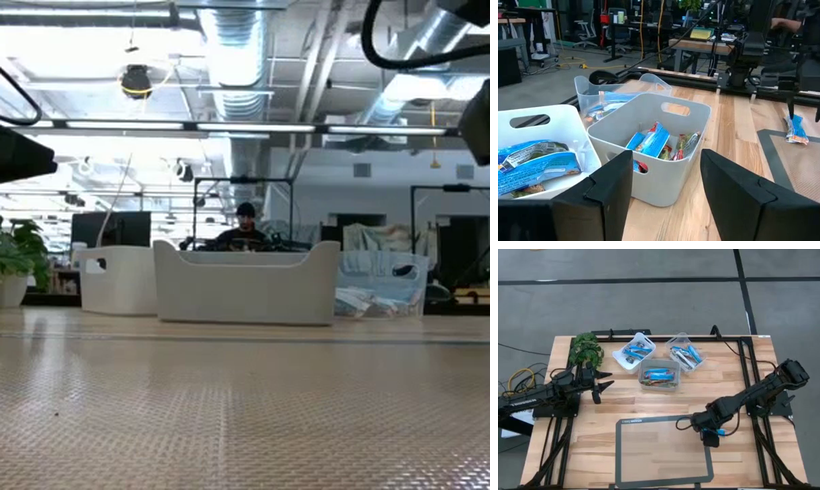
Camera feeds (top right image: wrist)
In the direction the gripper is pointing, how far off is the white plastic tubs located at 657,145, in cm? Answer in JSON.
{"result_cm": 22.3}
